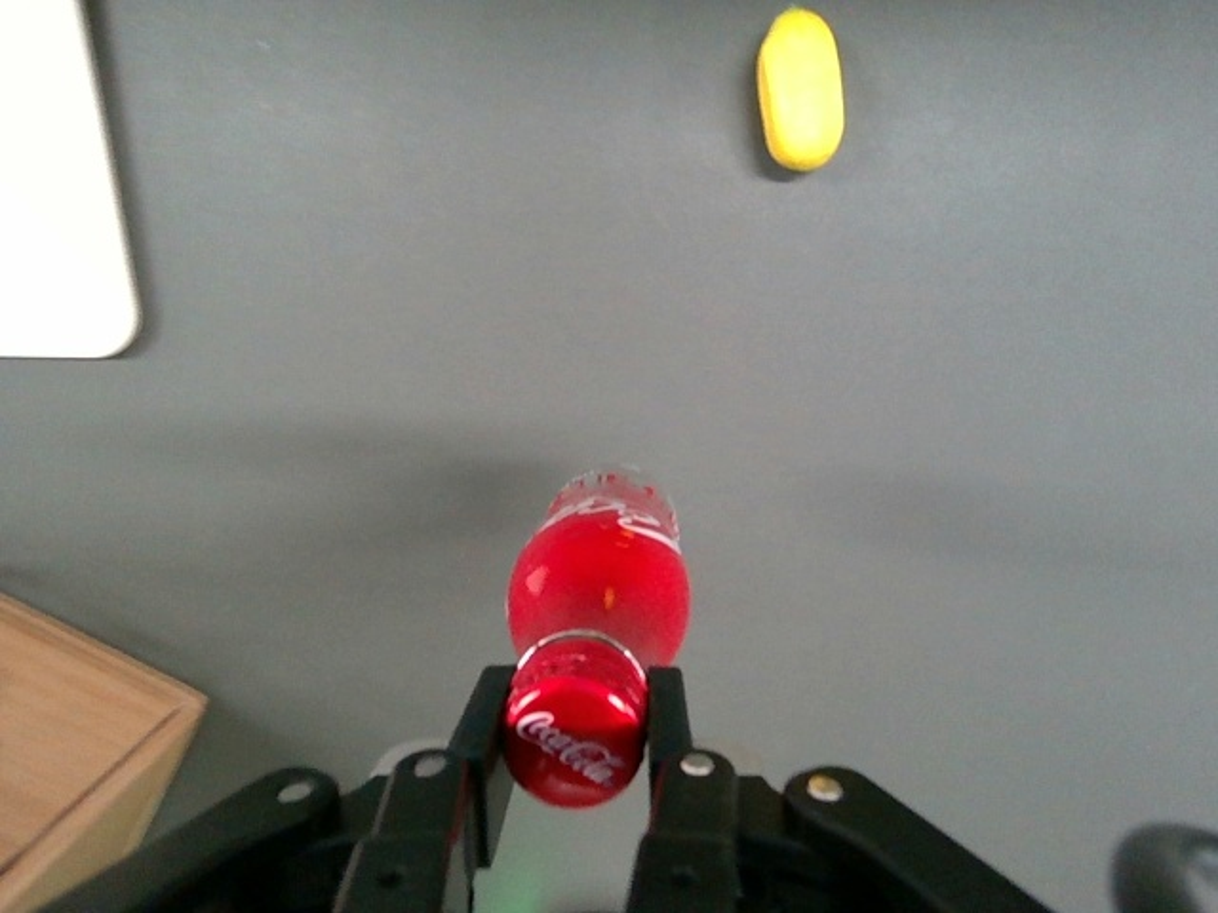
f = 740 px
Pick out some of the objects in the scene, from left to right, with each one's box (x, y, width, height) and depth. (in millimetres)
wooden box: [0, 595, 206, 318], 501 mm
white rectangular board: [0, 0, 139, 358], 487 mm
yellow oval object: [757, 8, 88, 163], 405 mm

